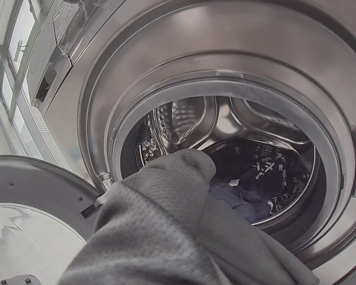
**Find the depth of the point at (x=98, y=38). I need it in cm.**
14.4

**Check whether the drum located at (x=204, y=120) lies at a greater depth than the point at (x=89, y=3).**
Yes.

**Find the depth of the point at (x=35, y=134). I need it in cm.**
183.5

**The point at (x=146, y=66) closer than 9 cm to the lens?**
No.

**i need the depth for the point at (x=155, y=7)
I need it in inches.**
4.4

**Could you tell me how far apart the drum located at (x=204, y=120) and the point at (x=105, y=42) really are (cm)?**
35.6

